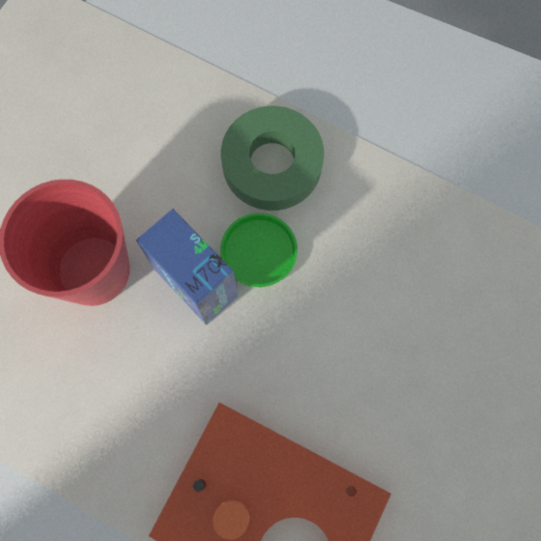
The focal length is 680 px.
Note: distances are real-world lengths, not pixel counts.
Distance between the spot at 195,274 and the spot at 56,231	111 millimeters
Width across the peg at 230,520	21 millimeters
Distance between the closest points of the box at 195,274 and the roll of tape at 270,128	48 millimeters
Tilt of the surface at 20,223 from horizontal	82 deg
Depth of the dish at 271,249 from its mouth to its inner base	7 millimeters
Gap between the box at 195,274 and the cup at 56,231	7 millimeters
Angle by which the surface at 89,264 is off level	0 deg
